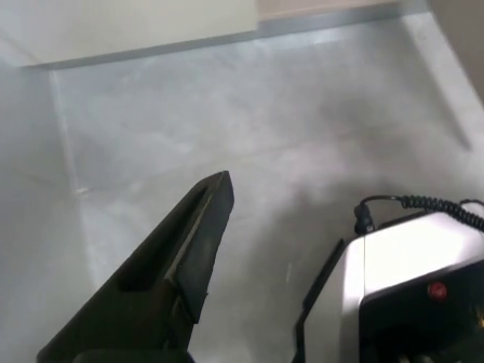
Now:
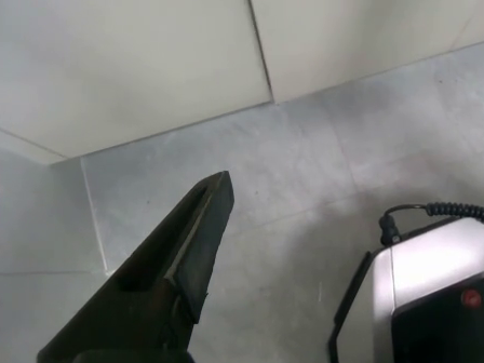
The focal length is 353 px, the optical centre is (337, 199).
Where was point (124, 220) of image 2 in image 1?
[97, 141]
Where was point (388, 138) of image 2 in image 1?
[369, 86]
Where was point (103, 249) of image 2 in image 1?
[73, 166]
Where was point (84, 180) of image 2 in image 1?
[56, 95]
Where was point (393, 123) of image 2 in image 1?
[375, 72]
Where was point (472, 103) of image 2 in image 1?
[452, 61]
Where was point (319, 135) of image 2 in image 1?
[301, 76]
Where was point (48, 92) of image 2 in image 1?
out of view
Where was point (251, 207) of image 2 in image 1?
[229, 139]
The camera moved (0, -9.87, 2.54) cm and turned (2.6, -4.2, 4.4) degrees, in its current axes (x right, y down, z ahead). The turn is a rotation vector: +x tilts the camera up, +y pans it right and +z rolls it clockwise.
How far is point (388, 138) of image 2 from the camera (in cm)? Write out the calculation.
Match in image 1: (369, 86)
Lens distortion: small
Without the rotation = (369, 86) rotated by (-2.6, 4.2, -4.4) degrees = (387, 99)
Shift in y = 99 - 138 = -39 px
Pixels from centre = 99 - 199 = -100 px
Depth = (focal length × move down - pixels from centre × move ahead) / shift = (353 × (-9.87) - (-100) × 2.54) / (-39) = (-3484.11 - (-254)) / (-39) = -3230.11 / (-39) = 82.8 cm
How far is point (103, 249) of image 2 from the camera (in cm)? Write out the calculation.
Match in image 1: (73, 166)
Lens distortion: small
Without the rotation = (73, 166) rotated by (-2.6, 4.2, -4.4) degrees = (111, 202)
Shift in y = 202 - 249 = -47 px
Pixels from centre = 202 - 199 = 3 px
Depth = (focal length × move down - pixels from centre × move ahead) / shift = (353 × (-9.87) - 3 × 2.54) / (-47) = (-3484.11 - 7.62) / (-47) = -3491.73 / (-47) = 74.3 cm
